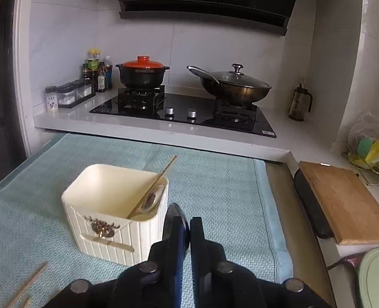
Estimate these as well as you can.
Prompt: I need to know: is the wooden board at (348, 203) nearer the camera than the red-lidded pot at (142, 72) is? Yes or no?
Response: Yes.

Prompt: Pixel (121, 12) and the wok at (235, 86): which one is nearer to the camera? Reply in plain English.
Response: Looking at pixel (121, 12) and the wok at (235, 86), what sits nearer the lens is the wok at (235, 86).

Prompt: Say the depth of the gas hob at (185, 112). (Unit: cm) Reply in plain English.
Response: The gas hob at (185, 112) appears at a camera distance of 94.4 cm.

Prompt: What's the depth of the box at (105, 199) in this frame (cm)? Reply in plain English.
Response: The distance between the camera and the box at (105, 199) comes out to 41.2 cm.

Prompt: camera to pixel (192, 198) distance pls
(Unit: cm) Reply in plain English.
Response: The z-distance from the camera to pixel (192, 198) is 54.6 cm.

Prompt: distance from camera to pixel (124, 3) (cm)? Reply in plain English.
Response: The distance from the camera to pixel (124, 3) is 95.7 cm.

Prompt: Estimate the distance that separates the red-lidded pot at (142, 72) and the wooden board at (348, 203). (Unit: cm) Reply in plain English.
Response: The distance of the red-lidded pot at (142, 72) from the wooden board at (348, 203) is about 89.1 cm.

